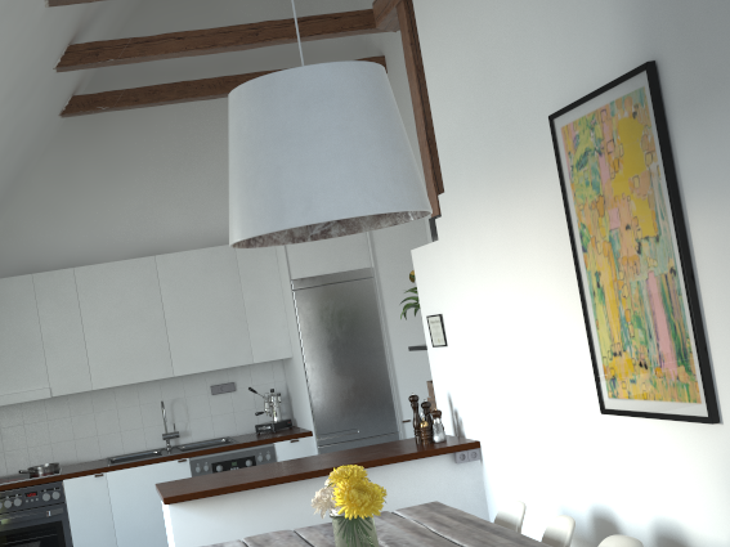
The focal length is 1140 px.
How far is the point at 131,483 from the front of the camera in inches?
310

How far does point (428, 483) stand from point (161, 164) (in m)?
3.94

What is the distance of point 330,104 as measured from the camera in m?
3.62

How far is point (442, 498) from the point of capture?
6.02 metres

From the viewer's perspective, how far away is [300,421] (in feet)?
28.2

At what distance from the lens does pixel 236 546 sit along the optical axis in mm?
4732

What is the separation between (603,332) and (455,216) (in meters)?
1.64

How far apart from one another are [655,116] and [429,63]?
7.54 ft

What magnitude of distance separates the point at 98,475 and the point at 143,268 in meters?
1.55

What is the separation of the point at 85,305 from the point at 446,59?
3.68 m

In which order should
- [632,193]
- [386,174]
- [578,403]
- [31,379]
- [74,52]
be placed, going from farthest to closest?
[31,379] > [74,52] > [578,403] > [632,193] > [386,174]

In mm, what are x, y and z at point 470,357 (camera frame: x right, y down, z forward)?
(543, 436, 5995)

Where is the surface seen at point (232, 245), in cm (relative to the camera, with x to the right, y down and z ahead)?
(-45, -10, 389)

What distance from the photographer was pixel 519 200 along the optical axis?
16.6 feet

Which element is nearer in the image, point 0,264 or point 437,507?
point 437,507

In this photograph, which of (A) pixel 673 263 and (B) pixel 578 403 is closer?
(A) pixel 673 263

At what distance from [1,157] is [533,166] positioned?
3.72 meters

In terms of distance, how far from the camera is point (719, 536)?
152 inches

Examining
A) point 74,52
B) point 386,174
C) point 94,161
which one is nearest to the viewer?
point 386,174

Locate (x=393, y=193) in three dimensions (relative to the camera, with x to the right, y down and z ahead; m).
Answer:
(0.09, -0.25, 3.64)

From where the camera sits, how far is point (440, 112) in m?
5.88

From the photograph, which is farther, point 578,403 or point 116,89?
point 116,89

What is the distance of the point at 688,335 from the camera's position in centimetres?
382
